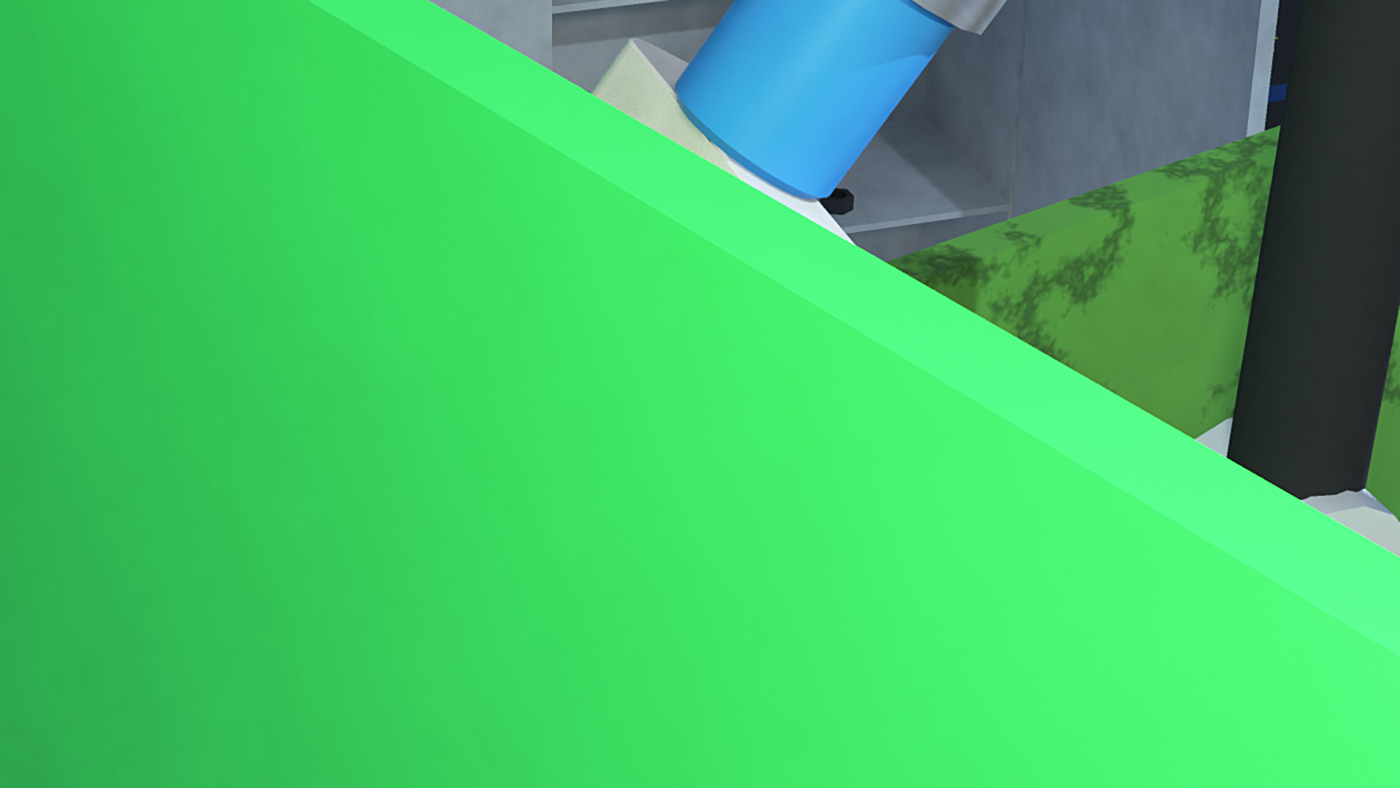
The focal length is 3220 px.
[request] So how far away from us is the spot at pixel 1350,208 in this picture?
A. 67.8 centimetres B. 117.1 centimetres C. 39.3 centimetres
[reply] B
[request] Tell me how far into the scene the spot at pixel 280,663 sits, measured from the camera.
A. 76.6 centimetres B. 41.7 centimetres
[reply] A
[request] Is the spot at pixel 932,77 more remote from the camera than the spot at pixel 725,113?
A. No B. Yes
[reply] B
